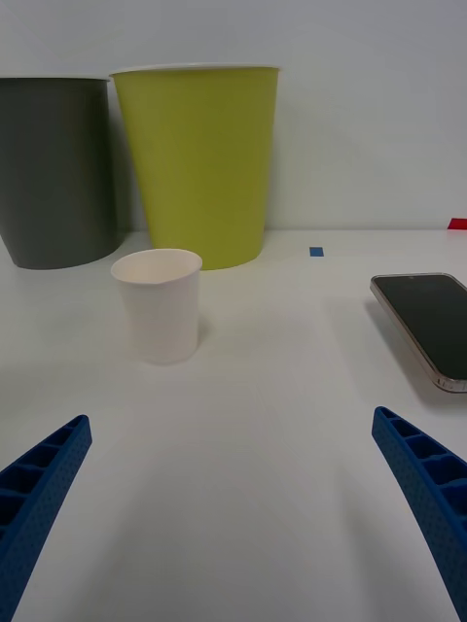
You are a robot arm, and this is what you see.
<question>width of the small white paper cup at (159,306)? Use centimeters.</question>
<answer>About 6.0 centimeters across.</answer>
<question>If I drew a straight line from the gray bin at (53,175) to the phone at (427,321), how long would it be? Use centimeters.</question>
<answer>I get 44.3 centimeters.</answer>
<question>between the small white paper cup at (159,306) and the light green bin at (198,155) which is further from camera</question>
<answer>It's the light green bin.</answer>
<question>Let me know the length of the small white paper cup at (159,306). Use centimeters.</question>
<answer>Probably 9.9 centimeters.</answer>
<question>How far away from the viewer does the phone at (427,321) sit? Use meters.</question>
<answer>Around 0.301 meters.</answer>
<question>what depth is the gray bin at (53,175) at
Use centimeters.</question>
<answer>It's roughly 46.4 centimeters from the lens.</answer>
